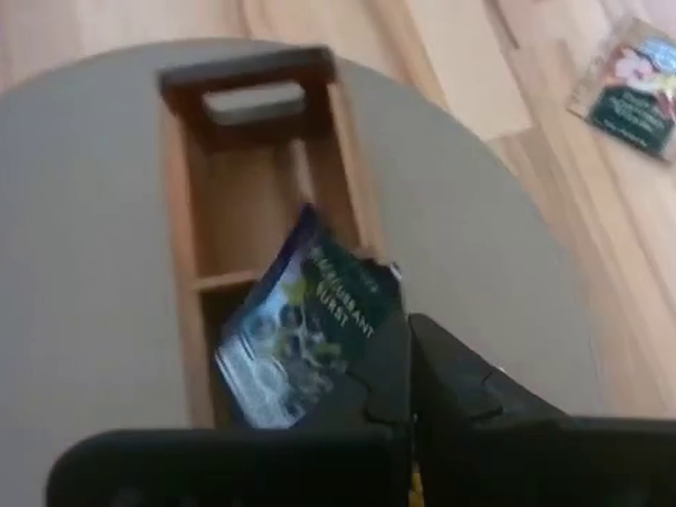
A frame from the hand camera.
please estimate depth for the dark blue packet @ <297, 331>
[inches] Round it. 6 inches
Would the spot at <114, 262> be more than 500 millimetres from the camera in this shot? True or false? false
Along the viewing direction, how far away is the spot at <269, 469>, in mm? 36 millimetres
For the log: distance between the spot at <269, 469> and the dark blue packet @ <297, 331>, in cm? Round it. 10 centimetres
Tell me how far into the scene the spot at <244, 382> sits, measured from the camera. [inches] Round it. 5 inches
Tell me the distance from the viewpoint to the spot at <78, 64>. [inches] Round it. 10 inches
